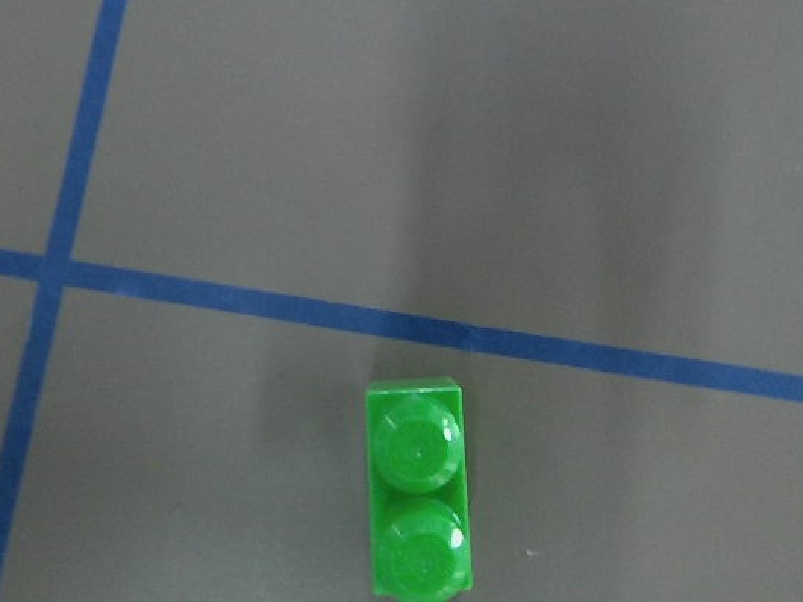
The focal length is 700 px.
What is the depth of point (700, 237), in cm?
27.4
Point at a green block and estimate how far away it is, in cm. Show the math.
Pixel: (415, 420)
Endpoints: (370, 493), (465, 488)
Size in pixels = sqrt((465 - 370)**2 + (493 - 488)**2) = 95 px
Actual size ~ 3.1 cm
Depth = focal length * actual size / size in pixels = 700 * 3.1 / 95 = 22.8 cm
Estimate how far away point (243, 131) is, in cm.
27.5
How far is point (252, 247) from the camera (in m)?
0.27
